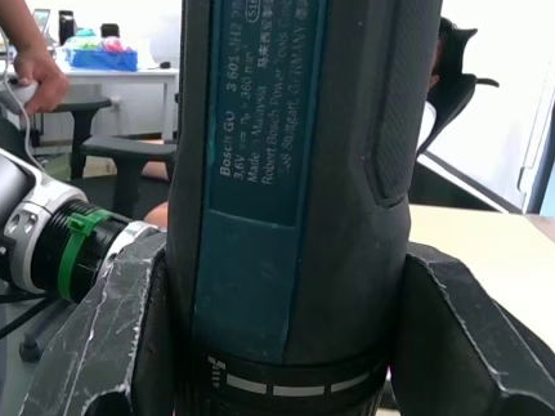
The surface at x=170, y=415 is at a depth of 7.8 centimetres.
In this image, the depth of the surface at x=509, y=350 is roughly 6.4 centimetres.
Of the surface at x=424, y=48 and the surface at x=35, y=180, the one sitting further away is the surface at x=35, y=180.
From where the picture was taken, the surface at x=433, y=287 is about 7.5 centimetres away.
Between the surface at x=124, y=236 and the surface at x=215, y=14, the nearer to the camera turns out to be the surface at x=215, y=14.
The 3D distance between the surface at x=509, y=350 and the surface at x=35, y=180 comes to 27.4 centimetres.
